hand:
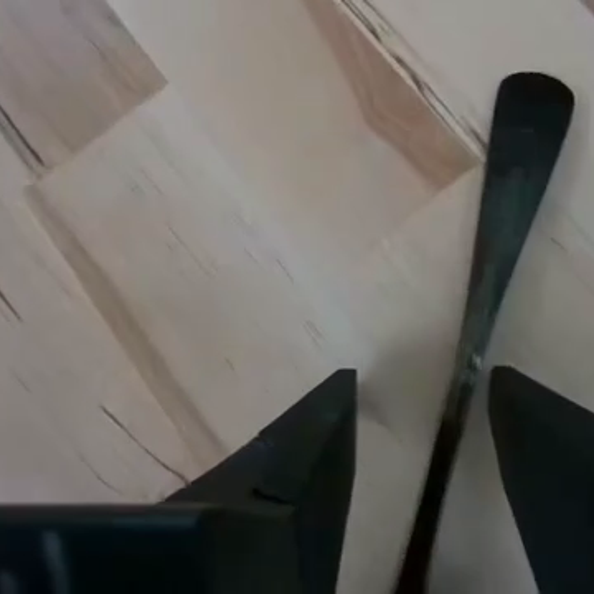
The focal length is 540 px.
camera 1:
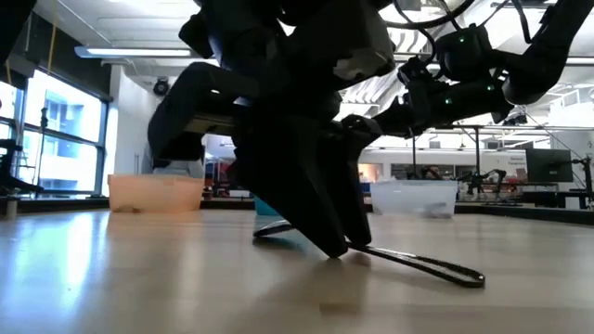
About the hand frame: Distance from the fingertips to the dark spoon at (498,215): four centimetres.
